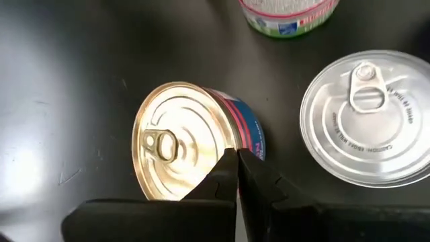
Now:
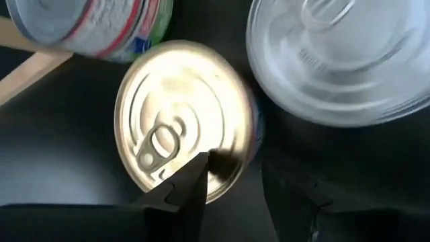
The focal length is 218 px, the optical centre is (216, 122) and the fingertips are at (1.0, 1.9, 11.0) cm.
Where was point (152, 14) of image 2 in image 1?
[317, 15]
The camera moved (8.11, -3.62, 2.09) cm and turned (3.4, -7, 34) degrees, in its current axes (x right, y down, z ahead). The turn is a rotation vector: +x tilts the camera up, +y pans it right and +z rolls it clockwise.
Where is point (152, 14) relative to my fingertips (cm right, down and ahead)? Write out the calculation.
Same point in image 1: (317, 15)
Lens distortion: small
With the camera's turn undone = (317, 15) rotated by (-3.4, 7, -34) degrees = (269, -20)
Shift in x = 269 − 152 = 117 px
Pixels from centre = 269 − 216 = 53 px
Depth = (focal length × move right − pixels from centre × move ahead) ÷ shift = (218 × 8.11 − 53 × 2.09) ÷ 117 = (1767.98 − 110.77) ÷ 117 = 1657.21 ÷ 117 = 14.2 cm
Right of the camera = (x − centre x) × depth ÷ focal length = (152 − 216) × 14.2 ÷ 218 = -4.2 cm
Down from the camera = (y − centre y) × depth ÷ focal length = (14 − 122) × 14.2 ÷ 218 = -7.0 cm
From the fingertips = (right, down, depth) − fingertips = (-4.2, -7.0, 14.2) − (1.0, 1.9, 11.0) = (-5.2, -8.9, 3.2) cm
Would closing now pinch that exact spot? no
